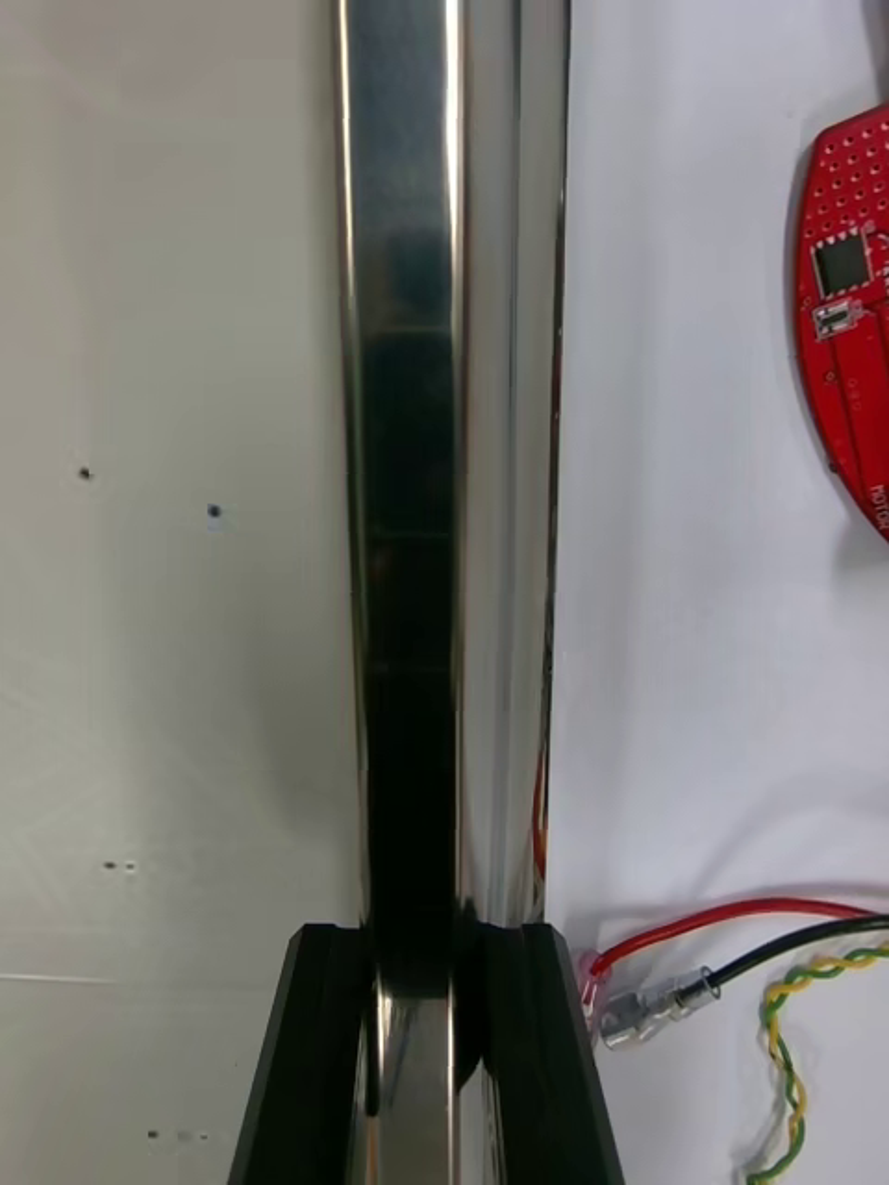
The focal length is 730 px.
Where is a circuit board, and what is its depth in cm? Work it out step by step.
Position in the image: (849, 315)
Opposite edges: (840, 123), (840, 482)
Apparent size = 482 - 123 = 359 px
True size: about 4.2 cm
Distance from the camera = focal length * true size / apparent size = 730 * 4.2 / 359 = 8.5 cm
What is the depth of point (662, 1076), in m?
0.124
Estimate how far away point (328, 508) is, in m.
0.100
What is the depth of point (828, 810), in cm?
10.8
